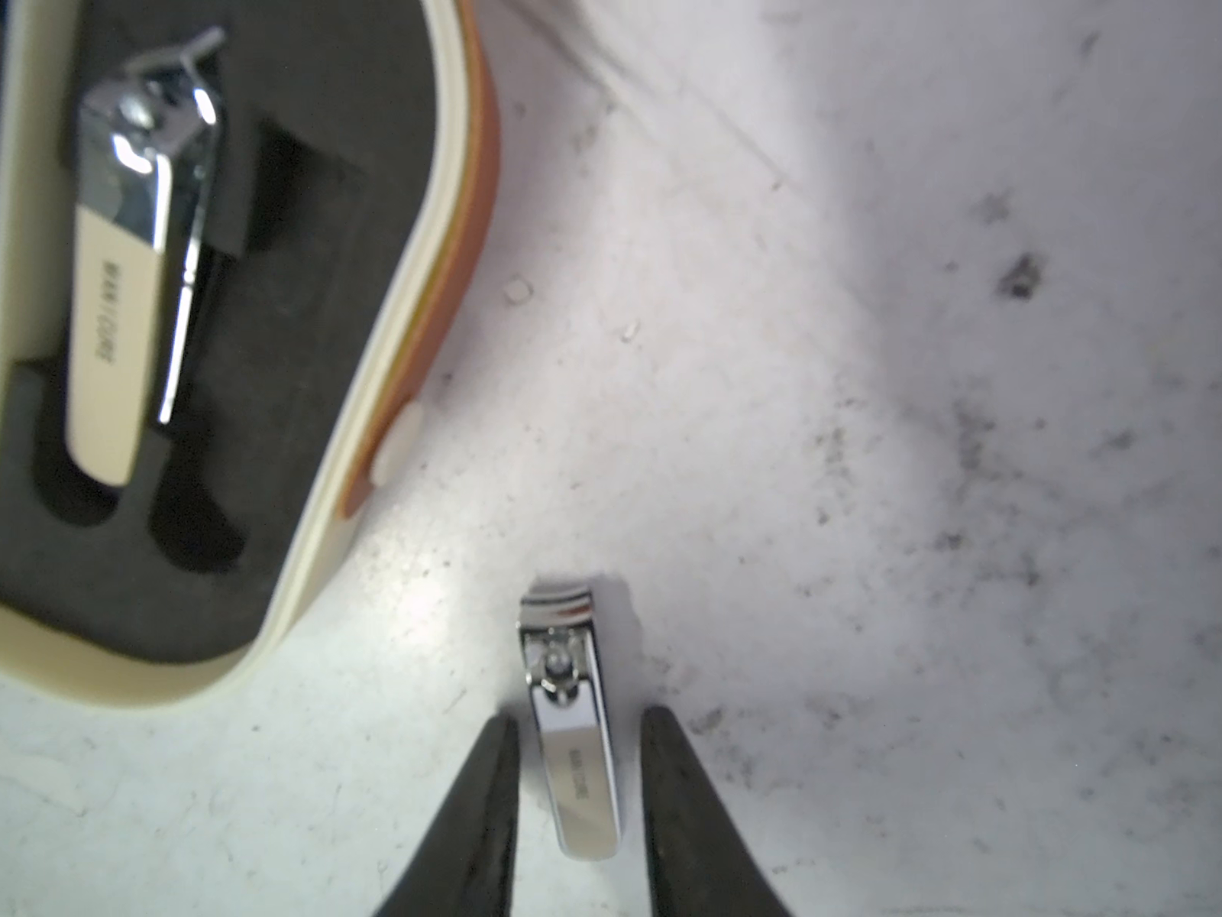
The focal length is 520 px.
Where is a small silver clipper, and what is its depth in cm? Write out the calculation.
Location: (576, 787)
Edge pixels: (536, 729), (607, 719)
Apparent size = sqrt((607 - 536)^2 + (729 - 719)^2) = 72 px
Actual size ≈ 1.2 cm
Depth = focal length * actual size / apparent size = 520 * 1.2 / 72 = 8.7 cm
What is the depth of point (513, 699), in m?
0.096
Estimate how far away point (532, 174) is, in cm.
7.2
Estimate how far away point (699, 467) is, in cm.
8.4
